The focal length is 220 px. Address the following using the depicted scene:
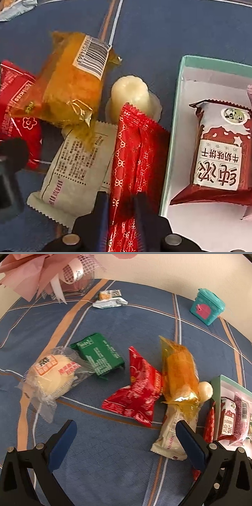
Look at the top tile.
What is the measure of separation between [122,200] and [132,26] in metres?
0.190

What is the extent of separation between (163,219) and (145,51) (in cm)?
16.8

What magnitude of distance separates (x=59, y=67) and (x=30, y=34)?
0.145m

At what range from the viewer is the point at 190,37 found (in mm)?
214

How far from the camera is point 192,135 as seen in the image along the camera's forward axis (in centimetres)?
16.9

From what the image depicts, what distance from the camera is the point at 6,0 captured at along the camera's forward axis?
0.858ft

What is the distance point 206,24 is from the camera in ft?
0.725

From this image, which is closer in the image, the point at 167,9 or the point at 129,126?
the point at 129,126

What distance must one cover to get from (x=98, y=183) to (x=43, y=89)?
0.077m

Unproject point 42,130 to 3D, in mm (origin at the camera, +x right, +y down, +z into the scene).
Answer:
(-76, 4, 187)

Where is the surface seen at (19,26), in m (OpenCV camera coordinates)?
(-0.149, -0.144, 0.259)

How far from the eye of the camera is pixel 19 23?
0.262 m

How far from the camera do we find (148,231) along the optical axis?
8.2 centimetres

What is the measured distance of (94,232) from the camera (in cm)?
8.0

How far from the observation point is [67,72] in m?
0.147

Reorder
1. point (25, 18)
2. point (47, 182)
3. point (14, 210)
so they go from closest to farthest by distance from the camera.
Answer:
point (14, 210), point (47, 182), point (25, 18)

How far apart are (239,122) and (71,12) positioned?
23.6 centimetres

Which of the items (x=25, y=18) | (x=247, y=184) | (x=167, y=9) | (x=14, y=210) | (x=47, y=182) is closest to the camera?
(x=14, y=210)

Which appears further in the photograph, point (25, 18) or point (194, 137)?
point (25, 18)

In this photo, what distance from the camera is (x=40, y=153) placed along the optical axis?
0.589ft

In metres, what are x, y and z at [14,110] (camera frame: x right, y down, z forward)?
(-0.085, -0.013, 0.152)

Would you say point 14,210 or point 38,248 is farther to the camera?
point 38,248

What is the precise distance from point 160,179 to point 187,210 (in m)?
0.033
